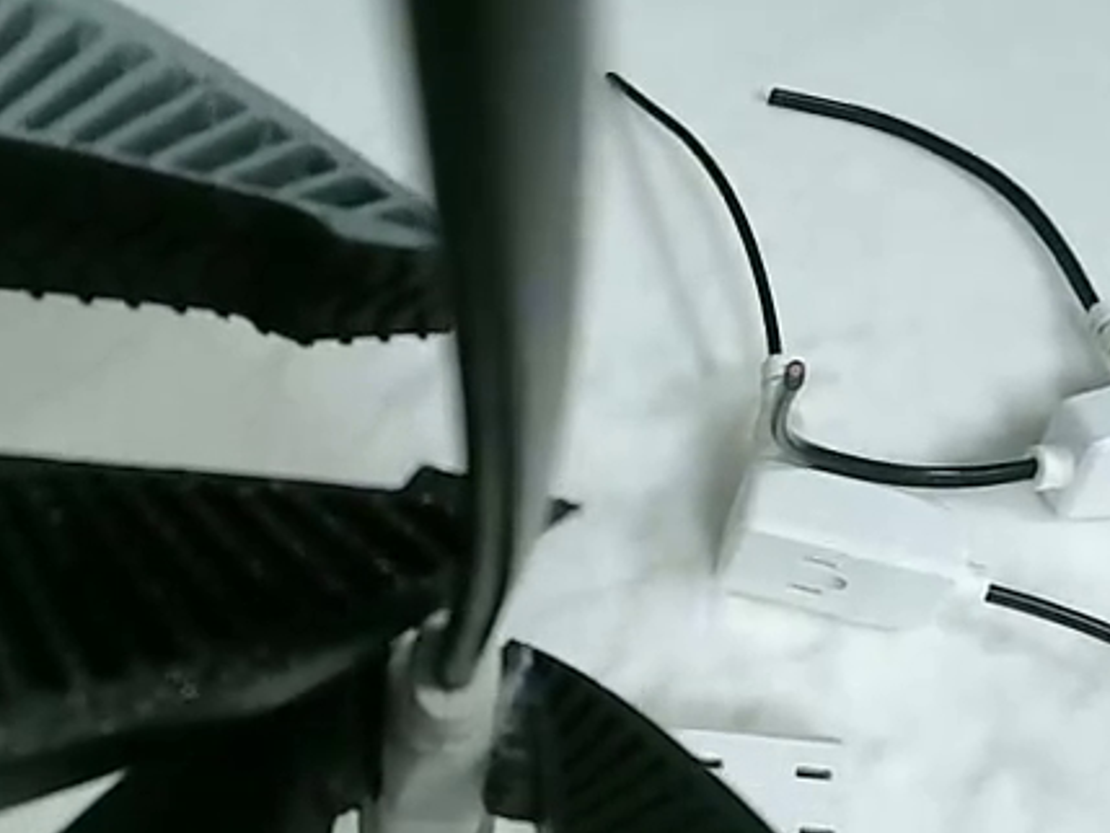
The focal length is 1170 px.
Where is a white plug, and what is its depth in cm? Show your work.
Position in the image: (865, 552)
Opposite edges: (749, 474), (955, 525)
Span in pixels = √((955 − 749)² + (525 − 474)²) = 212 px
True span ≈ 4.7 cm
Distance = focal length × true span ÷ span in pixels = 1170 × 4.7 ÷ 212 = 25.9 cm
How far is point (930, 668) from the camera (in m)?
0.27
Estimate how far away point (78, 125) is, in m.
0.09
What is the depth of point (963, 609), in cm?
27.3
